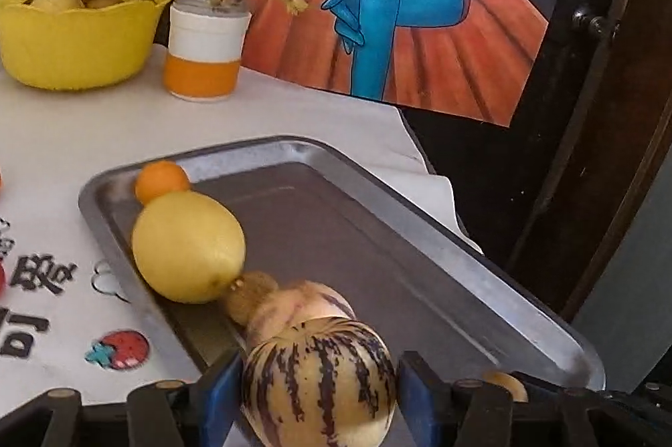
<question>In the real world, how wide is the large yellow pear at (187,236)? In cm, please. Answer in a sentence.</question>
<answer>It's about 5.7 centimeters across.</answer>
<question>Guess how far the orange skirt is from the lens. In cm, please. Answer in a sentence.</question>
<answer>The orange skirt sits about 87.2 centimeters away.</answer>
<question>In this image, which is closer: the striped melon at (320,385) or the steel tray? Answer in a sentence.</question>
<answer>It looks like the striped melon is nearer.</answer>
